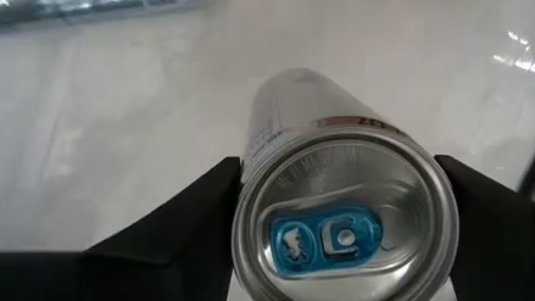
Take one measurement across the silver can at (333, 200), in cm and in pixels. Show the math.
True size ≈ 4.5 cm
Opposite edges: (244, 186), (457, 221)
Size in pixels = √((457 - 244)² + (221 - 186)²) = 216 px
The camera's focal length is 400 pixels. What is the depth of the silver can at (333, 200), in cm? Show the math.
Depth = focal length · true size / size in pixels = 400 · 4.5 / 216 = 8.3 cm
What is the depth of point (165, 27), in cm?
25.0
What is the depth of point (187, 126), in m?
0.27
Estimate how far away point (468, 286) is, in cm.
7.9
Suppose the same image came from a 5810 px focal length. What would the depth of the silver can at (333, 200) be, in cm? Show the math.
Depth = focal length · true size / size in pixels = 5810 · 4.5 / 216 = 121.0 cm
